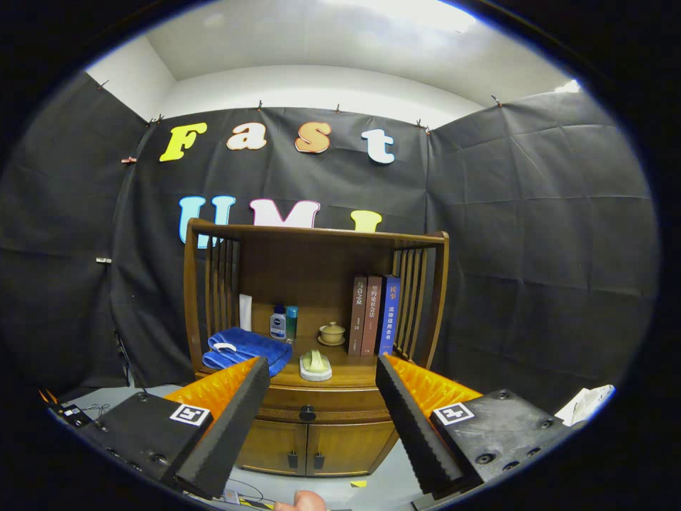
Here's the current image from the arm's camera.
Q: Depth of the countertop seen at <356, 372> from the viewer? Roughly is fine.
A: 51 cm
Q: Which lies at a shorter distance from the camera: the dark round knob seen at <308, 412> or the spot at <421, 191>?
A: the dark round knob seen at <308, 412>
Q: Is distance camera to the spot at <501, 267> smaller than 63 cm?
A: no
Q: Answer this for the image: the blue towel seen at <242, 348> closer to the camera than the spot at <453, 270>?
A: yes
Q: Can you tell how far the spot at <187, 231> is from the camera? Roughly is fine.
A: 41 cm
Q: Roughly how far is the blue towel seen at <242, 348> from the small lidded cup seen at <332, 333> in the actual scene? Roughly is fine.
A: 28 cm
